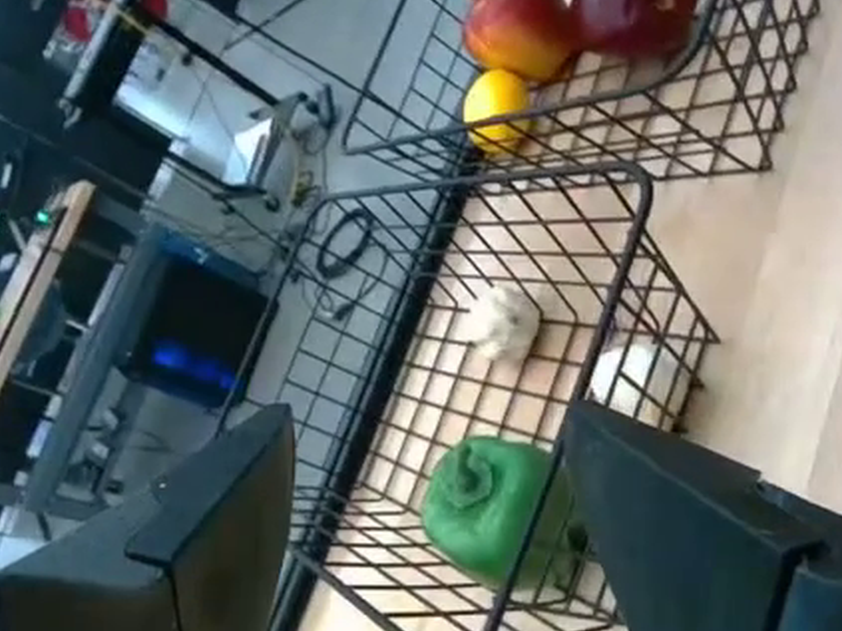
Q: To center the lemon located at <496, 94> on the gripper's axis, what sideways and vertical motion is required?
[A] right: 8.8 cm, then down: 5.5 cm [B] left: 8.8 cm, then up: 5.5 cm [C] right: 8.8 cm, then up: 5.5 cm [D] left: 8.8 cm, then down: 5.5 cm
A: C
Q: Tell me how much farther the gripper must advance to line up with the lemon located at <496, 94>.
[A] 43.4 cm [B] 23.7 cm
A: A
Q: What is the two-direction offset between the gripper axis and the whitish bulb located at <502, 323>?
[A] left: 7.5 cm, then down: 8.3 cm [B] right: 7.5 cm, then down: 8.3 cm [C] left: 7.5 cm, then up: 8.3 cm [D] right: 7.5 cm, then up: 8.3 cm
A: B
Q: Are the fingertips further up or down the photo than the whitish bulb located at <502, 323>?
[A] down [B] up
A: A
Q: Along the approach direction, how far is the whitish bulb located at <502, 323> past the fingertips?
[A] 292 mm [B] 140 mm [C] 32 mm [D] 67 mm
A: A
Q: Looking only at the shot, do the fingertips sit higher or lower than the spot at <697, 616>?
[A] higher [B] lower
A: A
